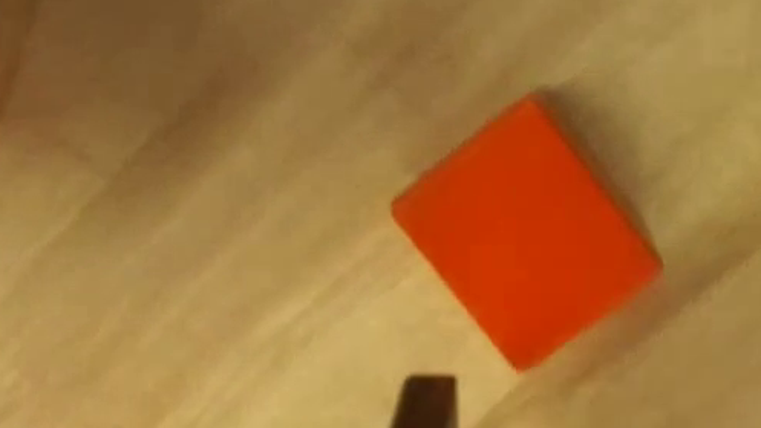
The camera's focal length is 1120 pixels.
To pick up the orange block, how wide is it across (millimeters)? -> 28
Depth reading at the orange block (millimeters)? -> 166
